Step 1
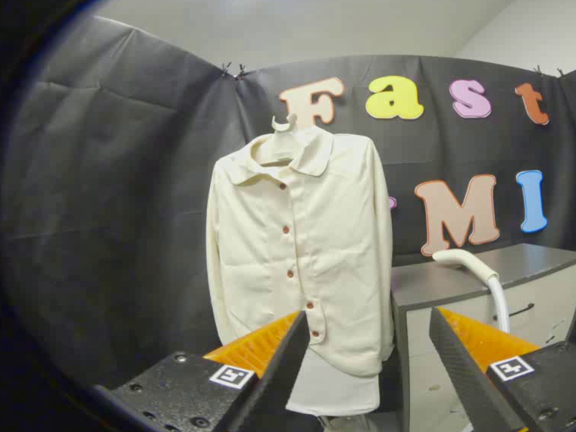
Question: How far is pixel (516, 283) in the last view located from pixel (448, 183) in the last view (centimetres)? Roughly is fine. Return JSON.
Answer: {"answer_cm": 55}

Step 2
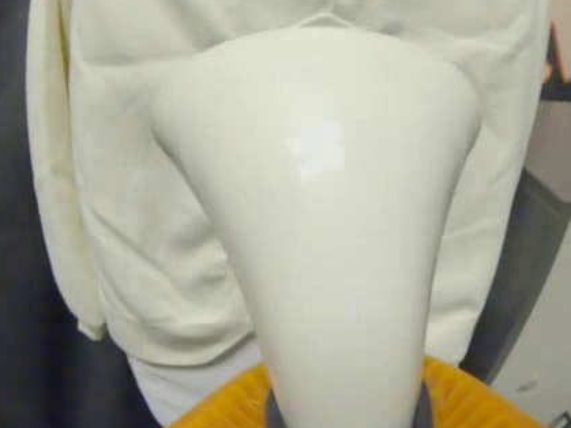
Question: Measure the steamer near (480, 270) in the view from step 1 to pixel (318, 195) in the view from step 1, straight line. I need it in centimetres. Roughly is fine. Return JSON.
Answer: {"answer_cm": 40}

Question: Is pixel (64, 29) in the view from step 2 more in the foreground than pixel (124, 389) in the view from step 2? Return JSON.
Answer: {"answer": true}

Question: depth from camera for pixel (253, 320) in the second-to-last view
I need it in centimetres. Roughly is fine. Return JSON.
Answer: {"answer_cm": 52}

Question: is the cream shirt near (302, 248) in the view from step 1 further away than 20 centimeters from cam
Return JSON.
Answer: {"answer": true}

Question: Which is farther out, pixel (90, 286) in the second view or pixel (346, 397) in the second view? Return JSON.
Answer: {"answer": "pixel (90, 286) in the second view"}

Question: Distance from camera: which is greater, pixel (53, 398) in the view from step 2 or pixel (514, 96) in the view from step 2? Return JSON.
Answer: {"answer": "pixel (53, 398) in the view from step 2"}

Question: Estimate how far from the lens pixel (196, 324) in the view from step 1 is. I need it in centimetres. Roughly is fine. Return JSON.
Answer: {"answer_cm": 68}

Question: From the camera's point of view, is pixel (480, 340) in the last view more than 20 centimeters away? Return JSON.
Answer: {"answer": true}

